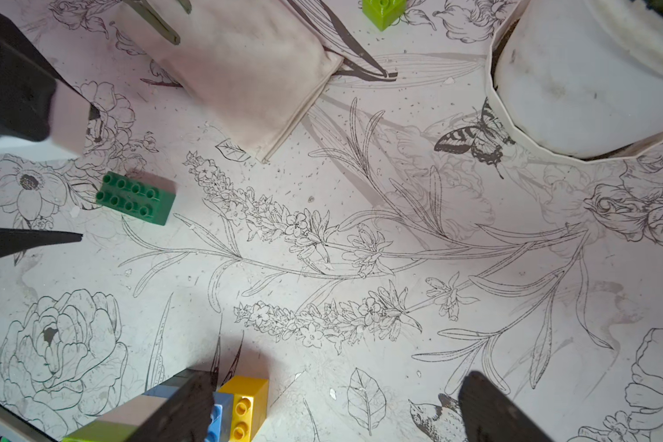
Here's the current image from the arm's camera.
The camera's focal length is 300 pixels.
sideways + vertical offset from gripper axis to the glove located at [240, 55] left by 0.101 meters, up by 0.095 meters
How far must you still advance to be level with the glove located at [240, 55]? 0.285 meters
